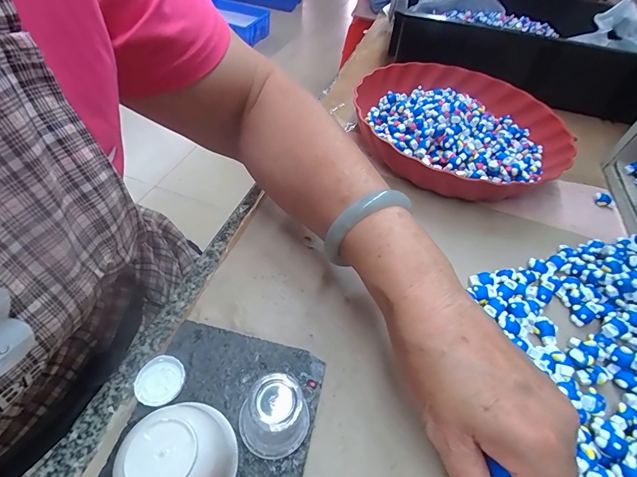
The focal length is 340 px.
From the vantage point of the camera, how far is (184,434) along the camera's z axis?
15.3 centimetres

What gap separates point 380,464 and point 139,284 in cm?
23.2

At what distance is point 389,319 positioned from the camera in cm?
18.9

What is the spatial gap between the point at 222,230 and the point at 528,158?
0.344m

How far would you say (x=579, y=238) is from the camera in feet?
1.158

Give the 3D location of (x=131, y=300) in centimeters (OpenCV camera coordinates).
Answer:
(-15.5, 5.1, 28.2)

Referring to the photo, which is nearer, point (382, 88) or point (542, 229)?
point (542, 229)

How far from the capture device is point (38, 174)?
15.6 centimetres

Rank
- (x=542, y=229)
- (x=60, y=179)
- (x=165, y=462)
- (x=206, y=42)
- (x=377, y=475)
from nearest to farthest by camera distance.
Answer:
(x=165, y=462)
(x=60, y=179)
(x=377, y=475)
(x=206, y=42)
(x=542, y=229)

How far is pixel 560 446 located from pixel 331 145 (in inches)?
7.92

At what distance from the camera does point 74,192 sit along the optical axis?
0.175 metres

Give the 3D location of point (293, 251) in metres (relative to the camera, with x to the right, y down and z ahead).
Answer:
(-0.021, 0.011, 0.289)

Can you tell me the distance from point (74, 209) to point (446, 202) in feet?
1.078

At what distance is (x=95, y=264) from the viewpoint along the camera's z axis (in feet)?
0.619

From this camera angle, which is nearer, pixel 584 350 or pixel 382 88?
pixel 584 350

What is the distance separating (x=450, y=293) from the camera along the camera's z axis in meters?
0.182

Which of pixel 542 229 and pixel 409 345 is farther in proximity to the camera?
pixel 542 229

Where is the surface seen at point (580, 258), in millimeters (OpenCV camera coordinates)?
(243, 19, 317)

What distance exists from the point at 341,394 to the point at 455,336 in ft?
0.298

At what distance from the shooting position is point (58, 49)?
16.7 cm

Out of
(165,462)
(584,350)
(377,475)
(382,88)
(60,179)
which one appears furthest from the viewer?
(382,88)

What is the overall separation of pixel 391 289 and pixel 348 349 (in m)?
0.075

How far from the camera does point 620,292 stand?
0.929 feet
